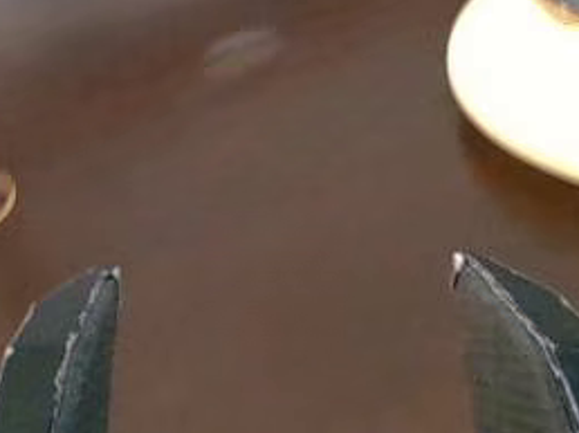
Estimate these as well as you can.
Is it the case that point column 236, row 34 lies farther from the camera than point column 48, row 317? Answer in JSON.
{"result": true}

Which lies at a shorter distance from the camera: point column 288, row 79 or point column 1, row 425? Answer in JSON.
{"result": "point column 1, row 425"}

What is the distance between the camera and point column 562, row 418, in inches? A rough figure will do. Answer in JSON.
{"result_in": 3}

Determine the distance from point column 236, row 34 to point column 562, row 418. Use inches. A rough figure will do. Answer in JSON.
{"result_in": 14}

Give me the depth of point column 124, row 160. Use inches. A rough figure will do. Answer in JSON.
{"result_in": 14}

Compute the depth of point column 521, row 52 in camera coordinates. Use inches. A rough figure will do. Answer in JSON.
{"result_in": 13}

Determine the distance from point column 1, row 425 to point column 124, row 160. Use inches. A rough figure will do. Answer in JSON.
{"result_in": 11}

